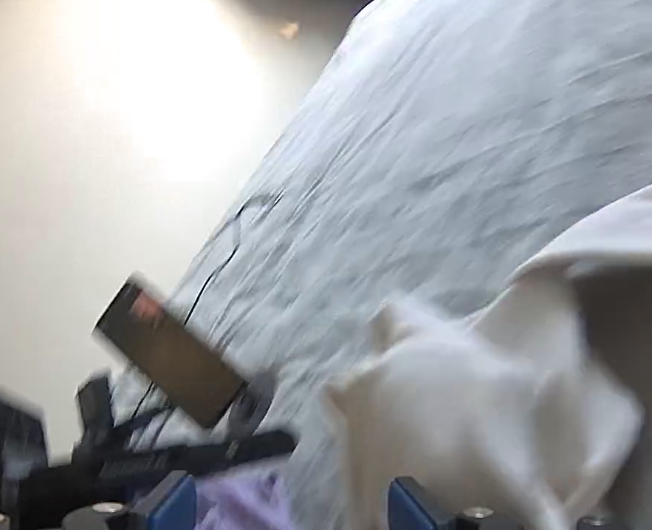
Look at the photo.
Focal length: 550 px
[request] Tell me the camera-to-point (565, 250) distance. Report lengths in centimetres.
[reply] 21.3cm.
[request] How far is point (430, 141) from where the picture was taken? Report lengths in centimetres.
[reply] 60.9cm.
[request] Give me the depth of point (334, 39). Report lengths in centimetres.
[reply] 253.8cm.
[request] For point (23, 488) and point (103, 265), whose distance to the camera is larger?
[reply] Point (103, 265).
